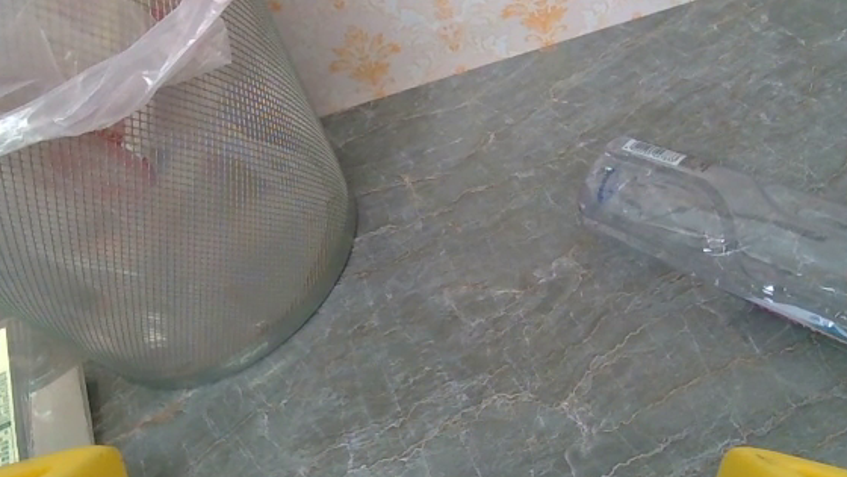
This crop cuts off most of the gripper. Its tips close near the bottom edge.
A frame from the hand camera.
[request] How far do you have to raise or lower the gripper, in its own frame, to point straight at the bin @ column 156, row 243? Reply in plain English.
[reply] The up/down offset of the bin @ column 156, row 243 from the tool axis, in the tool frame, is 1.8 inches down.
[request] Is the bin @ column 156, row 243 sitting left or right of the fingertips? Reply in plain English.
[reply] Compared with the jaws, the bin @ column 156, row 243 is off to the left.
